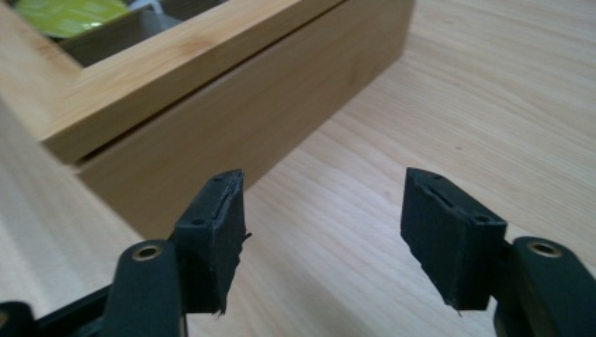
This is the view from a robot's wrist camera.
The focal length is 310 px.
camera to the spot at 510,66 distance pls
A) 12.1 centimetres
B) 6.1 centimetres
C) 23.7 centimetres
C)
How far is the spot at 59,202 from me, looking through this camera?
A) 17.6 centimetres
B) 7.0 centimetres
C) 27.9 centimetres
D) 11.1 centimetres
A)
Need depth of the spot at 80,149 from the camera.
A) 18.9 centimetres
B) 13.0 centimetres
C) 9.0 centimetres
C)
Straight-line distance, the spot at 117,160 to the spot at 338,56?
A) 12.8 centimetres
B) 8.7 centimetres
A)
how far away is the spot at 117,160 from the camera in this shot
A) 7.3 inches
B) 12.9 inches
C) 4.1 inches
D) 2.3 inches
C)
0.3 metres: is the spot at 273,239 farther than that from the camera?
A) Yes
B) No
B)
